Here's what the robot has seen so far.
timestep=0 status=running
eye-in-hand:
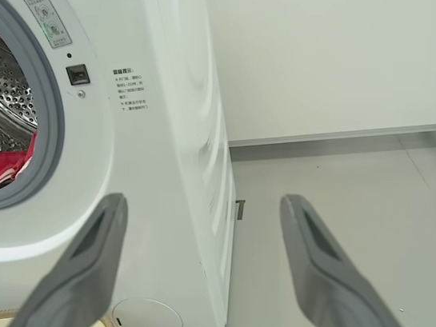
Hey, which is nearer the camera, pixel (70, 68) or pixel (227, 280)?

pixel (70, 68)

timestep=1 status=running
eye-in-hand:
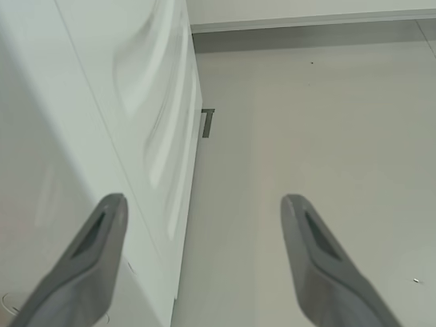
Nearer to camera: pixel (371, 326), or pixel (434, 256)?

pixel (371, 326)

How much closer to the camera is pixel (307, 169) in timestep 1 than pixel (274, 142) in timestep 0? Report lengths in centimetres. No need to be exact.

49 centimetres

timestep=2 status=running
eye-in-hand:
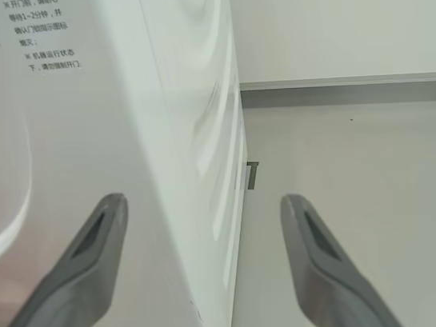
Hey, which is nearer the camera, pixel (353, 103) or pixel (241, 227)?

pixel (241, 227)

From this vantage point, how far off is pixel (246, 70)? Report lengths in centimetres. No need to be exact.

89 centimetres

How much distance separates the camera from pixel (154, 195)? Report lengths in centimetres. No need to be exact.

26 centimetres

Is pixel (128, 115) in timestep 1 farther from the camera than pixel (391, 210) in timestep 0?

no

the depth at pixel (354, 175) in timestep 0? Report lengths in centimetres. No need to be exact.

106 centimetres

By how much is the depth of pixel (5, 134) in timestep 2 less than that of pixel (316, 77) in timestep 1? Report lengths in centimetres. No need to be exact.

57 centimetres

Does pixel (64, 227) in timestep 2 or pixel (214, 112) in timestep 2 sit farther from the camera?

pixel (214, 112) in timestep 2

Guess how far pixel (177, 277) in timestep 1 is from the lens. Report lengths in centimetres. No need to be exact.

49 centimetres

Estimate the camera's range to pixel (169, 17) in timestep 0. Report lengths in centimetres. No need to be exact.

46 centimetres

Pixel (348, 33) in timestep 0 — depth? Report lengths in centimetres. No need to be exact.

98 centimetres

